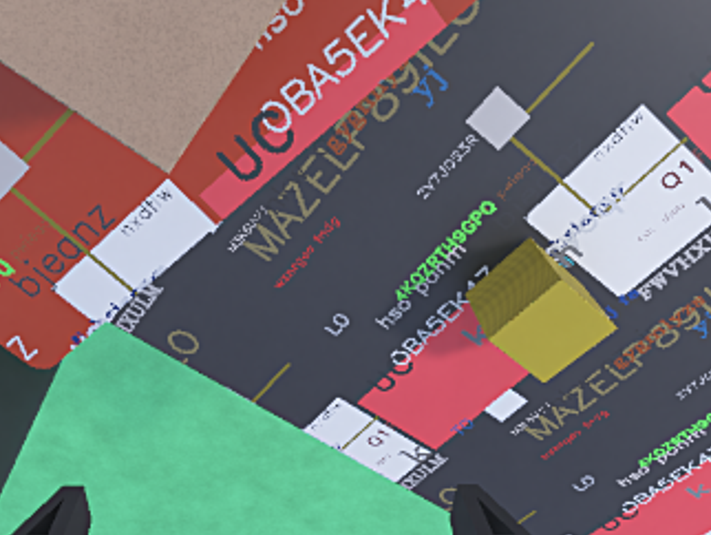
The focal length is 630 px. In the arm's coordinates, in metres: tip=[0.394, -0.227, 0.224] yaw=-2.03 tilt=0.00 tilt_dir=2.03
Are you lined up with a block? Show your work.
Block: at (537, 312)
Going straight down, the gripper lands at: (271, 212)
Error right in the image: about 0.104 m
Error up in the image: about -0.026 m
Image right, in the arm's axes = (cos(yaw), sin(yaw)) = (cos(-2.03), sin(-2.03)) = (-0.443, -0.896)
Image up, in the arm's axes = (-sin(yaw), cos(yaw)) = (0.896, -0.443)
Move = error right * image right + error up * image up = 0.104 * (-0.443, -0.896) + (-0.026) * (0.896, -0.443) = (-0.069, -0.082) m
Target = tip + move = (0.394, -0.227) + (-0.069, -0.082) = (0.325, -0.309) m
Length of the move = sqrt((-0.069)^2 + (-0.082)^2) = 0.107 m
Lined up (within 0.02 m)? 0.107 >= 0.02, so no
